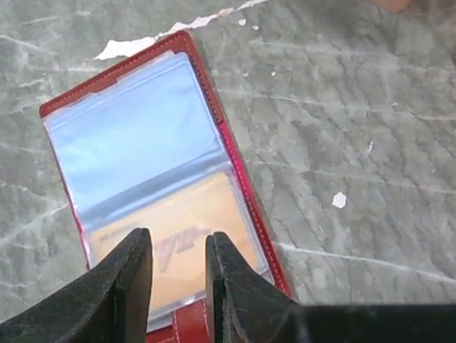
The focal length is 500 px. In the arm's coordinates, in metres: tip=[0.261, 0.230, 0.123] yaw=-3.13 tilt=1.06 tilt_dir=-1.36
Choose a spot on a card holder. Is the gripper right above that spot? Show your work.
Card holder: at (146, 154)
Going straight down, the gripper lands at: (260, 241)
Error right in the picture ≈ -0.062 m
Error up in the picture ≈ 0.048 m
Picture right, in the arm's axes = (cos(yaw), sin(yaw)) = (cos(-3.13), sin(-3.13)) = (-1.000, -0.012)
Picture up, in the arm's axes = (-sin(yaw), cos(yaw)) = (0.012, -1.000)
Move = error right · picture right + error up · picture up = -0.062 · (-1.000, -0.012) + 0.048 · (0.012, -1.000) = (0.063, -0.047) m
Target = tip + move = (0.261, 0.230) + (0.063, -0.047) = (0.324, 0.183) m
Distance to move = √(0.063² + (-0.047)²) = 0.079 m
Lined up (within 0.02 m)? 0.079 ≥ 0.02, so no
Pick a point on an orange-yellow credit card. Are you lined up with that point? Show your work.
Orange-yellow credit card: at (203, 208)
Going straight down, the gripper lands at: (260, 241)
Error right in the picture ≈ -0.030 m
Error up in the picture ≈ 0.017 m
Picture right, in the arm's axes = (cos(yaw), sin(yaw)) = (cos(-3.13), sin(-3.13)) = (-1.000, -0.012)
Picture up, in the arm's axes = (-sin(yaw), cos(yaw)) = (0.012, -1.000)
Move = error right · picture right + error up · picture up = -0.030 · (-1.000, -0.012) + 0.017 · (0.012, -1.000) = (0.030, -0.017) m
Target = tip + move = (0.261, 0.230) + (0.030, -0.017) = (0.291, 0.213) m
Distance to move = √(0.030² + (-0.017)²) = 0.034 m
Lined up (within 0.02 m)? 0.034 ≥ 0.02, so no
